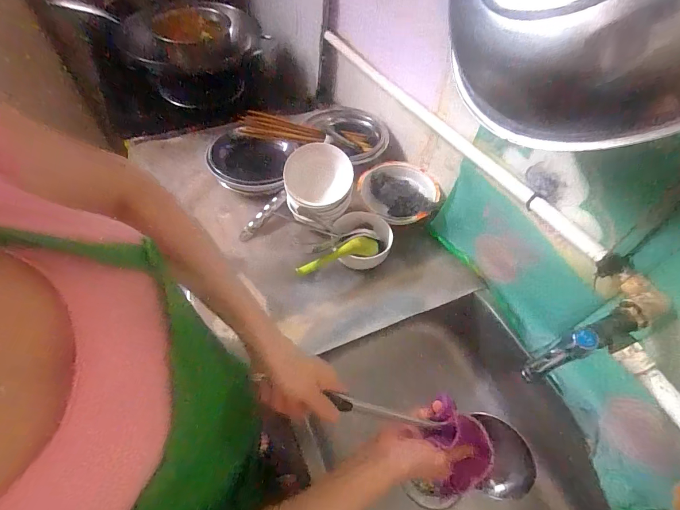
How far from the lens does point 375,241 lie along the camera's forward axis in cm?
60.2

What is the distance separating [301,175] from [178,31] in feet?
2.126

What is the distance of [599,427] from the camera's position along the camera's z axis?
48.4 centimetres

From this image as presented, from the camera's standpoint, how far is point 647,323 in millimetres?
357

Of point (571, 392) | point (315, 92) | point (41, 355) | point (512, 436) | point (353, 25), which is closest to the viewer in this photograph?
point (41, 355)

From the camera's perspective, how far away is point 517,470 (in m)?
0.387

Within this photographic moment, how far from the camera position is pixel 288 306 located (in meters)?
0.583

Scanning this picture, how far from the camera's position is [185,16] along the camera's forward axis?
86.5 cm

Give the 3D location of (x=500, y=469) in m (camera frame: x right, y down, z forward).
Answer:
(0.178, 0.238, 0.394)

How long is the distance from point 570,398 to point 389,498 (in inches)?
12.73

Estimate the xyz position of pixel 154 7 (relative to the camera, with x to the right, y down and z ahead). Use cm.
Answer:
(-45.4, -60.6, 86.8)

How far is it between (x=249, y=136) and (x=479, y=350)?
611 millimetres

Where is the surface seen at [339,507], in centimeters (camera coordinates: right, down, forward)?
(-0.1, 25.3, 35.6)

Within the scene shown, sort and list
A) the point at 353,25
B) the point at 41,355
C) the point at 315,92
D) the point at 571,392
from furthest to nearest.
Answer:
1. the point at 315,92
2. the point at 353,25
3. the point at 571,392
4. the point at 41,355

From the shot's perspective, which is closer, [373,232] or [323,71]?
[373,232]

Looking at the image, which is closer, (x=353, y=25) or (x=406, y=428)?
(x=406, y=428)

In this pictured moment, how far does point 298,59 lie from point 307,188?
1.605 ft

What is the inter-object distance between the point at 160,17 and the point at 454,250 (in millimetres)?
903

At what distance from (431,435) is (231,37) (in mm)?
983

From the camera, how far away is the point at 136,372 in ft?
0.722

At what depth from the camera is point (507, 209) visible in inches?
20.75

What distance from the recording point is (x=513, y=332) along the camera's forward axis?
597mm

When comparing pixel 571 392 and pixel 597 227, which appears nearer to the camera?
pixel 597 227
